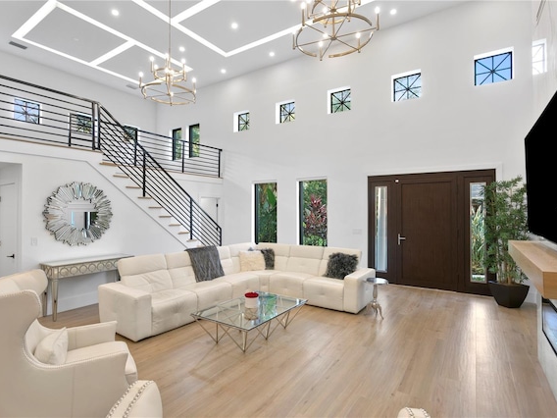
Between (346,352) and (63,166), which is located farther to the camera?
(63,166)

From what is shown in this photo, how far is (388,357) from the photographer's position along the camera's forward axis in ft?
10.3

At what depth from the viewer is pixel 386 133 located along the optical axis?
626 cm

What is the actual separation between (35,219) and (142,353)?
2.89 m

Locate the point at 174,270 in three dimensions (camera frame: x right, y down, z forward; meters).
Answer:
(-1.58, 0.93, 4.56)

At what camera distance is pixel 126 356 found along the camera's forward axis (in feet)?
6.66

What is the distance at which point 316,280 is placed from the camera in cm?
488

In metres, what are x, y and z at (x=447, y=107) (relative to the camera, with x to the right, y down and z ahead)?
(3.18, -1.90, 5.63)

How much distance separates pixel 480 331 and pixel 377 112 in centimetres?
445

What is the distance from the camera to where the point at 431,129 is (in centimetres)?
578

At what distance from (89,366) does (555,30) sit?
4.06 metres

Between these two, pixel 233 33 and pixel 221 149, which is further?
pixel 221 149

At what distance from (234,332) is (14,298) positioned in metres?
2.49

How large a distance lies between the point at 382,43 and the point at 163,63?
18.0 feet

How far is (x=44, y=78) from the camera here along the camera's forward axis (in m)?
7.73

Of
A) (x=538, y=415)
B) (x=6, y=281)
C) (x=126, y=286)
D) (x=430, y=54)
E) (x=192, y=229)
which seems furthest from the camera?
(x=192, y=229)

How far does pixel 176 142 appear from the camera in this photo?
397 inches

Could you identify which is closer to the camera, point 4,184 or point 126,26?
point 4,184

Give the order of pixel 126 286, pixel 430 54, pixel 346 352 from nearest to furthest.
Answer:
1. pixel 346 352
2. pixel 126 286
3. pixel 430 54

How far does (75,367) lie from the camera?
6.20 ft

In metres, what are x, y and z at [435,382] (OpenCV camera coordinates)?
(1.41, 1.54, 2.68)

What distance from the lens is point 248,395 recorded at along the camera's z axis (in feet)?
8.18

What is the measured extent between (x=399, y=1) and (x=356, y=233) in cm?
449
